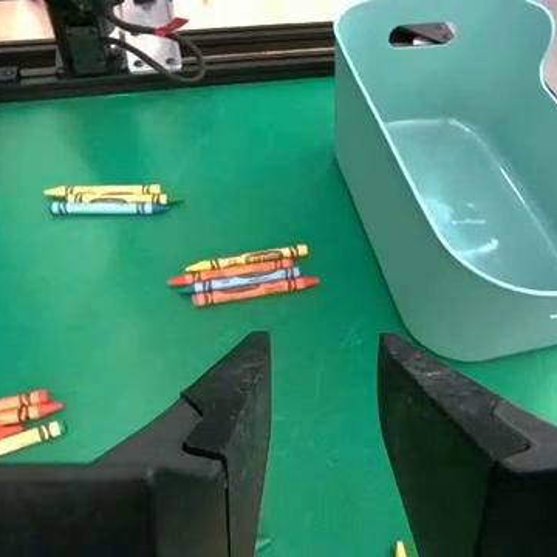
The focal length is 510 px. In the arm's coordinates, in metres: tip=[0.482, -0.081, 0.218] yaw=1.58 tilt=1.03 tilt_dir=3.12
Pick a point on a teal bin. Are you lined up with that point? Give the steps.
Teal bin: pixel (492, 184)
Where the gripper would land if it went straight down: (285, 547)
Error right in the image ≈ 0.183 m
Error up in the image ≈ 0.286 m
Image right, in the arm's axes = (cos(yaw), sin(yaw)) = (cos(1.58), sin(1.58)) = (-0.009, 1.000)
Image up, in the arm's axes = (-sin(yaw), cos(yaw)) = (-1.000, -0.009)
Move = error right × image right + error up × image up = 0.183 × (-0.009, 1.000) + 0.286 × (-1.000, -0.009) = (-0.288, 0.180) m
Target = tip + move = (0.482, -0.081) + (-0.288, 0.180) = (0.194, 0.099) m
Distance to move = √((-0.288)² + 0.180²) = 0.340 m
Lined up (within 0.02 m)? 0.340 ≥ 0.02, so no
